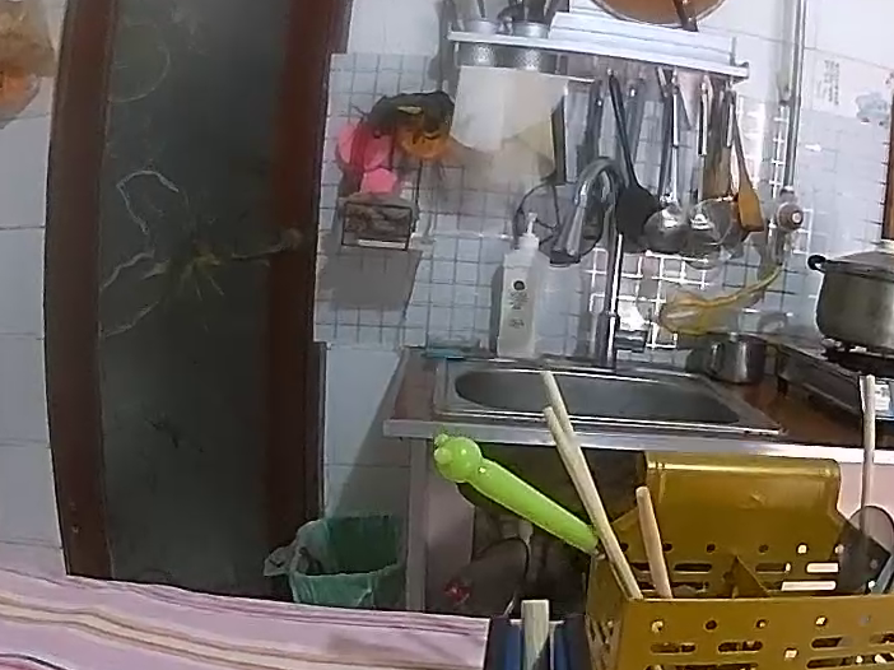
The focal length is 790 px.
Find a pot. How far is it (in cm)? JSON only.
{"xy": [885, 306], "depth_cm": 124.5}
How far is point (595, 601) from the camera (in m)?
0.35
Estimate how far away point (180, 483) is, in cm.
164.1
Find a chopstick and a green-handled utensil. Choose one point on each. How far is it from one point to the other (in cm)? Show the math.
Chopstick: at (651, 536), depth ~ 33.3 cm
Green-handled utensil: at (460, 461), depth ~ 31.5 cm
Difference across the image ~ 8.6 cm
Depth difference = 33.3 - 31.5 = 1.8 cm
Distance = sqrt(difference across the image**2 + depth difference**2) = sqrt(8.6**2 + 1.8**2) = 8.8 cm
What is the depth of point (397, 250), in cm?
137.4
